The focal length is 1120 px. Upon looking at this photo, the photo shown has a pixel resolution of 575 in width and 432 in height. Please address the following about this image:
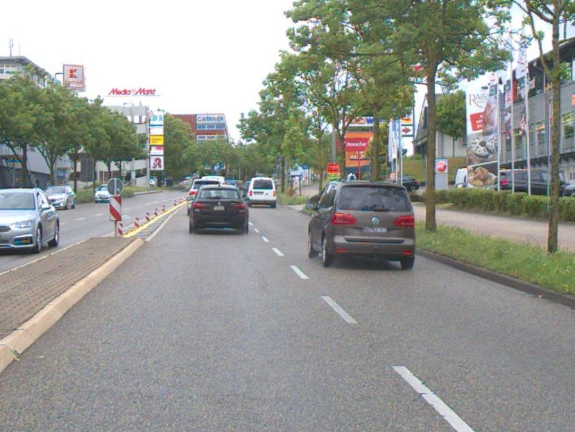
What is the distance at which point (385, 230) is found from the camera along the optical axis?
66.6 ft

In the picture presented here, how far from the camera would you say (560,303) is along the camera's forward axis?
1553cm

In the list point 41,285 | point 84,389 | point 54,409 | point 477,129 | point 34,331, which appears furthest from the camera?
point 477,129

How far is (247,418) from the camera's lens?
7.41 metres

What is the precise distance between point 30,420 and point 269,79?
140 feet

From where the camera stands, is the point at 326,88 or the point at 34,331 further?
the point at 326,88

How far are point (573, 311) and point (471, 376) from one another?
224 inches

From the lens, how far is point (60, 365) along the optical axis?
372 inches

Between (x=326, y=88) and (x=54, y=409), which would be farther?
(x=326, y=88)

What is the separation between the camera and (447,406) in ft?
25.9

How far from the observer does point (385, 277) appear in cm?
1941

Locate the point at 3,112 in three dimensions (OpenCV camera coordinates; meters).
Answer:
(-17.98, -6.20, 70.00)

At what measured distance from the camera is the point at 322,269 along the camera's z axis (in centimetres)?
2072

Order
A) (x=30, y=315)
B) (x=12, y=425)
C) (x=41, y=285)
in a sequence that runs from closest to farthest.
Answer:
(x=12, y=425) < (x=30, y=315) < (x=41, y=285)

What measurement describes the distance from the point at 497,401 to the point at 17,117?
65003 mm

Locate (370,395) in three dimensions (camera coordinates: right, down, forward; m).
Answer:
(0.61, 1.26, 8.36)

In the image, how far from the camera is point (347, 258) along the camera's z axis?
67.5ft

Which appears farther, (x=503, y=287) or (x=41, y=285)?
(x=503, y=287)

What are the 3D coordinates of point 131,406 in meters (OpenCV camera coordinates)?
(-1.09, 1.27, 7.85)

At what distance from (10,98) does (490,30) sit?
49587mm

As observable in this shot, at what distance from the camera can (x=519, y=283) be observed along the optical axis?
18082mm

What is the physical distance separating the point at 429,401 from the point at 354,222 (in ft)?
39.9

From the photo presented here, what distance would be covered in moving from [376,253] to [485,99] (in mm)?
37143
